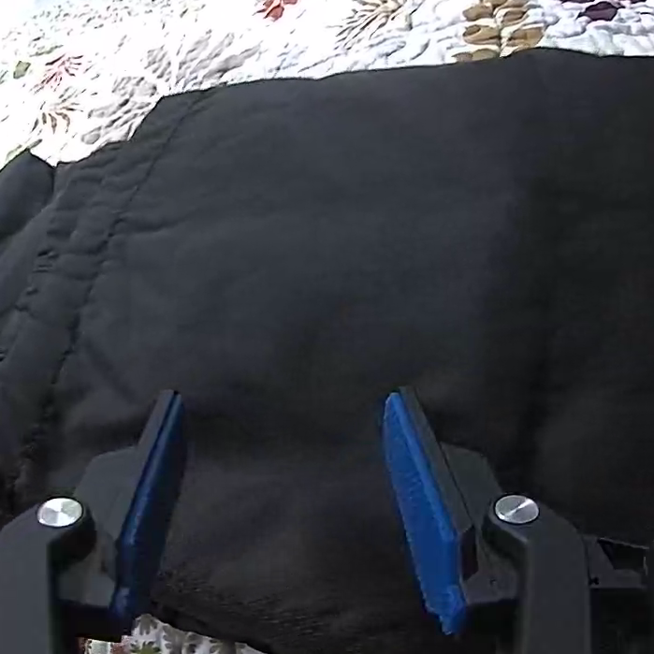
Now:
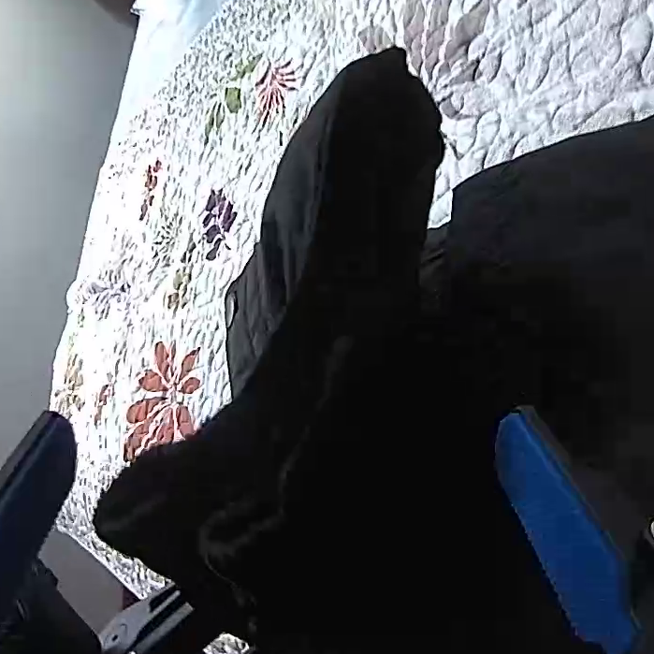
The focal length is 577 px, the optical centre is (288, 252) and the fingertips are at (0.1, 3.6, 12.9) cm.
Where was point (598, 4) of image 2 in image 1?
[334, 63]
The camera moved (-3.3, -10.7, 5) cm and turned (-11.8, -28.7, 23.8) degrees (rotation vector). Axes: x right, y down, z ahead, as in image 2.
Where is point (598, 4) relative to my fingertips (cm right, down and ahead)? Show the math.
Same point in image 1: (334, 63)
Lens distortion: too large to triangulate
Depth ≈ 25.4 cm
Right of the camera ≈ 16.5 cm
Down from the camera ≈ -13.2 cm
From the fingertips = (right, down, depth) − fingertips = (16.5, -13.2, 25.4) − (0.1, 3.6, 12.9) = (16.4, -16.8, 12.5) cm
If I closed now, would that point be between the fingertips? no
